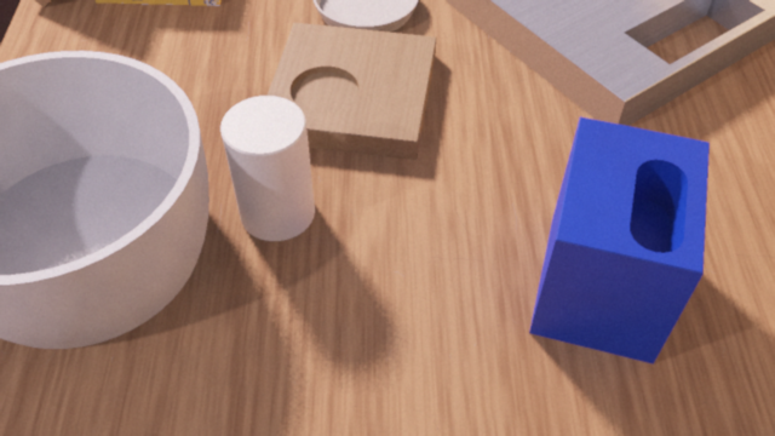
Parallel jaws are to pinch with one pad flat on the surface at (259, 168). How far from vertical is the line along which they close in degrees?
90
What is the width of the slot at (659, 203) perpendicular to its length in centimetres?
2.2
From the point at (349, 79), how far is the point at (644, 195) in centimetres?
19.2
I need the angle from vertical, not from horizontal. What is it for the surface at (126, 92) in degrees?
3
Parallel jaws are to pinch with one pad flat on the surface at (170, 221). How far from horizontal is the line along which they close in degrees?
0
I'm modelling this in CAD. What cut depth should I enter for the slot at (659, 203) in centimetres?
2.7
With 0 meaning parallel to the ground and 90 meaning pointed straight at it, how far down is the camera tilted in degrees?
51
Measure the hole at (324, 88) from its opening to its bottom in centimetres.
0.5
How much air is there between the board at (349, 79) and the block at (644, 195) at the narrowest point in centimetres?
8.2
